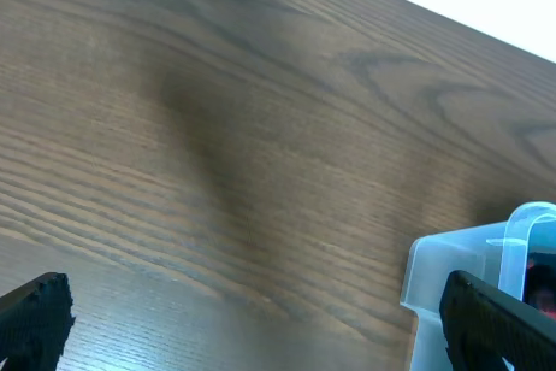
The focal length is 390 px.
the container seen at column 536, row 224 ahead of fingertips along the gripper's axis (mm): 140
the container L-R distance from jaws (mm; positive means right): 191
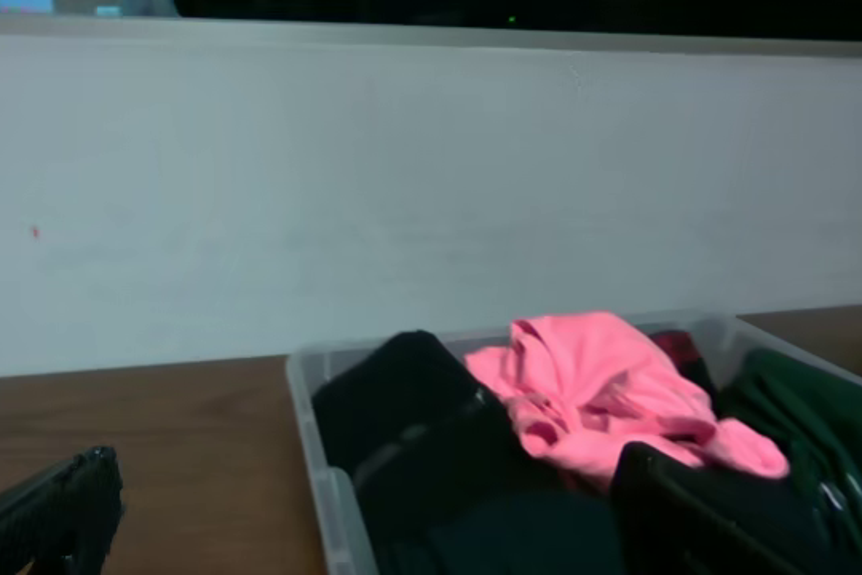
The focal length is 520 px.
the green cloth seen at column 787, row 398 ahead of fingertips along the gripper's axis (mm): 201
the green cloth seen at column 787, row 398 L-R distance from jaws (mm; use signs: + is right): 283
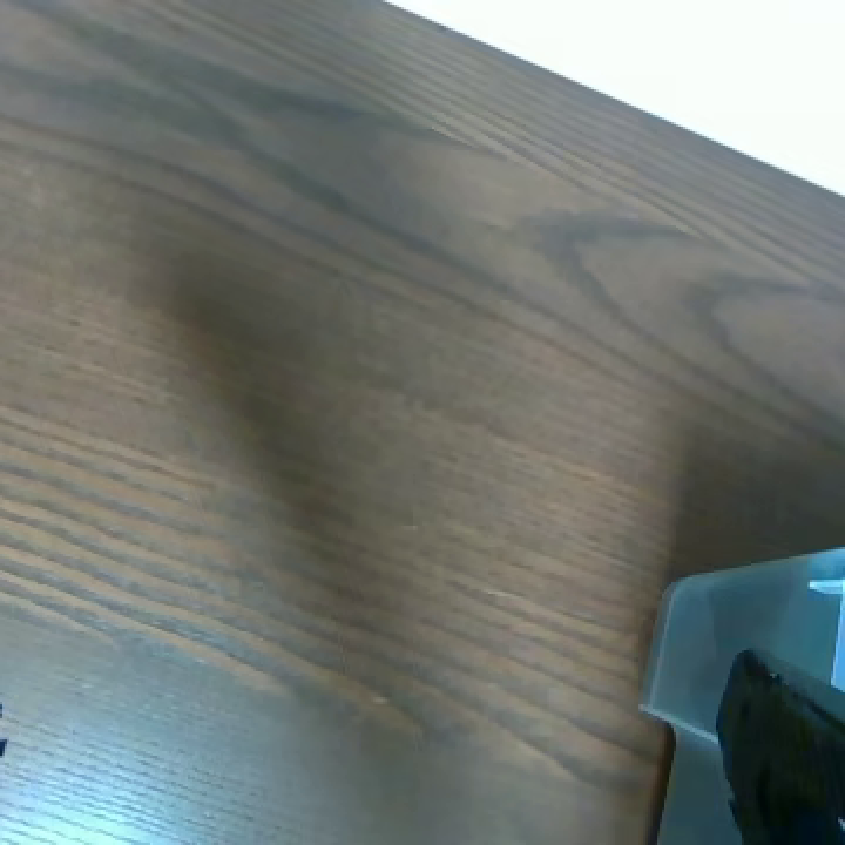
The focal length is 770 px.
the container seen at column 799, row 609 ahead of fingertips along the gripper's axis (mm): 140
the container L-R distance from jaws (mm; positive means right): 160
